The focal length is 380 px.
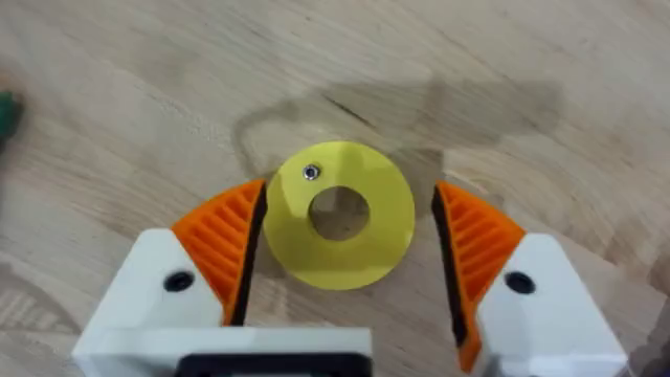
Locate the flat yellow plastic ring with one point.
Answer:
(339, 213)

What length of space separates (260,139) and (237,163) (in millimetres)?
21

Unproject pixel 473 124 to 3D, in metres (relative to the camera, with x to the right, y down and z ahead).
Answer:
(0.084, -0.036, 0.240)

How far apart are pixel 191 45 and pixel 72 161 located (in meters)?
0.104

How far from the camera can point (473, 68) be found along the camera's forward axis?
0.237 meters

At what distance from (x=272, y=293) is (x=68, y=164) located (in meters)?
0.151

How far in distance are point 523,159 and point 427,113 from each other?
0.068m

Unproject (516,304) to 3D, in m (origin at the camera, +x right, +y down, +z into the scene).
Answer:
(0.048, 0.033, 0.105)

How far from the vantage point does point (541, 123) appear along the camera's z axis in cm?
24.1

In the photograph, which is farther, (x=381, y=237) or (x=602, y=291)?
(x=602, y=291)

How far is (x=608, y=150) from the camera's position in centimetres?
24.3

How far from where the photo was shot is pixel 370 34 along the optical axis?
234 millimetres

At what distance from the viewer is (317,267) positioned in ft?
0.757

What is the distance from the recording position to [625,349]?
0.254m

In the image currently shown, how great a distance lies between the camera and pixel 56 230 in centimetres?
24.1

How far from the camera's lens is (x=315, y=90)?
237 mm
